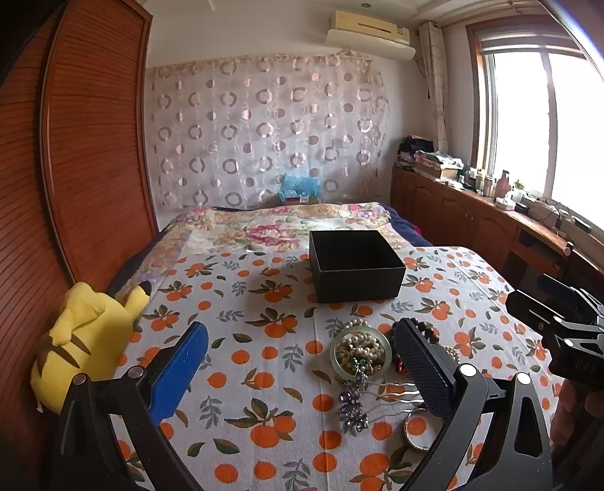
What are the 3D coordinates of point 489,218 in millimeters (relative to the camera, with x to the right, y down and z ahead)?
(1179, -244, 1089)

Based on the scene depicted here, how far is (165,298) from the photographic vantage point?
0.329 m

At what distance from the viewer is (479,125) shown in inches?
50.90

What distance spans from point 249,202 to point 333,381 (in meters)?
2.102

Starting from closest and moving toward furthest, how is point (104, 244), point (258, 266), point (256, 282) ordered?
point (256, 282), point (258, 266), point (104, 244)

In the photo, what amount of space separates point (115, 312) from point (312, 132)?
204.7 cm

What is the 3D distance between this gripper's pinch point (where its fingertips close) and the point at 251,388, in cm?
14.1

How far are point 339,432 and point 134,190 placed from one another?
1292 millimetres

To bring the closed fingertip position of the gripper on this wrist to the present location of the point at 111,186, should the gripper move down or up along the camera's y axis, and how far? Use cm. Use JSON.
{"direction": "up", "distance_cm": 34.8}

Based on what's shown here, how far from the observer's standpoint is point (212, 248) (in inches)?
41.79

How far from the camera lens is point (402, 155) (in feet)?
6.675

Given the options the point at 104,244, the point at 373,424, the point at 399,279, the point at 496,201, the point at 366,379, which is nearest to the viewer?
the point at 373,424

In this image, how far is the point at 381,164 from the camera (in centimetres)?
212.5

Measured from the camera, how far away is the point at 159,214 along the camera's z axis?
6.610 ft

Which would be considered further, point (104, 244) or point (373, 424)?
point (104, 244)

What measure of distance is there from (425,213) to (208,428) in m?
2.042

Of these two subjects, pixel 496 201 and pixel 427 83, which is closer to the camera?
pixel 496 201

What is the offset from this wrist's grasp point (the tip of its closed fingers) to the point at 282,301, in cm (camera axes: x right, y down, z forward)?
(-2.8, 3.0, 20.3)

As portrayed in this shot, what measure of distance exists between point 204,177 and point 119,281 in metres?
1.503

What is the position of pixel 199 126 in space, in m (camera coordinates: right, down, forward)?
(-0.919, -1.176, 1.705)

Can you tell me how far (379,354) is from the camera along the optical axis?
9.34 inches

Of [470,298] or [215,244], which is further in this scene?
[215,244]

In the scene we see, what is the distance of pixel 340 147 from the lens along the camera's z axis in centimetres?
200.9

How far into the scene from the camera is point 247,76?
61.19 inches

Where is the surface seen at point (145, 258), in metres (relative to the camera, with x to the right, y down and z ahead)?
(-0.671, 0.008, 0.837)

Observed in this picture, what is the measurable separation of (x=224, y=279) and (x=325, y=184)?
197.3cm

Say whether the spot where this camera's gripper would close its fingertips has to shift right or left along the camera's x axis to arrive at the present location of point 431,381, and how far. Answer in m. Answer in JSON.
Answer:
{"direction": "right", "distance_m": 0.048}
